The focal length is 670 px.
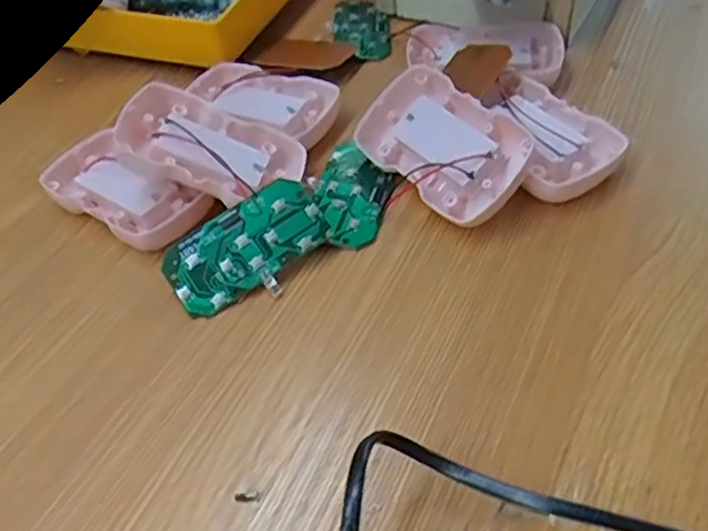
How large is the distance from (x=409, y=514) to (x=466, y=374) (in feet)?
0.20

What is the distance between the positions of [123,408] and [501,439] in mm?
149

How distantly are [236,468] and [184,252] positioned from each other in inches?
4.09

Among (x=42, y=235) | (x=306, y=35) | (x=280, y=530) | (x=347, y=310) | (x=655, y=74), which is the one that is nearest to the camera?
(x=280, y=530)

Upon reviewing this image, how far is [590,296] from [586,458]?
7.6 centimetres

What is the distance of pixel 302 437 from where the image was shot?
0.25 meters

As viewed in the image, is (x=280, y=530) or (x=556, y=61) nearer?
(x=280, y=530)

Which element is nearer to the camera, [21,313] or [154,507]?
[154,507]

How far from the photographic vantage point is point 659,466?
0.23 metres

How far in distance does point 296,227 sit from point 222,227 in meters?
0.03

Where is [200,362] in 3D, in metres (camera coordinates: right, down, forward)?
(-0.064, 0.040, 0.277)

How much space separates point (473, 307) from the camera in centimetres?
28.5

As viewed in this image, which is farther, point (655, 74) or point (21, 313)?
point (655, 74)

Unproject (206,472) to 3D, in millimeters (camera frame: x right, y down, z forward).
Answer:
(-54, 76, 244)

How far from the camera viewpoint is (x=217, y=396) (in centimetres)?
26.6

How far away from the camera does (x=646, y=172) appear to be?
334 millimetres

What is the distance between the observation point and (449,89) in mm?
330

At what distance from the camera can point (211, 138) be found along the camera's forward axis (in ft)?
1.06

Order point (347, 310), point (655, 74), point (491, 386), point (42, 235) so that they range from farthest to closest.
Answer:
point (655, 74) → point (42, 235) → point (347, 310) → point (491, 386)

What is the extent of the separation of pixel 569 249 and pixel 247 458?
0.555 ft

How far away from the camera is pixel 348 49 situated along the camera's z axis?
0.42m

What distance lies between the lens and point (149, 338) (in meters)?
0.29

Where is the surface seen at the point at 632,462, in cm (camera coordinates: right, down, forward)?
(9.8, 6.9, 23.3)
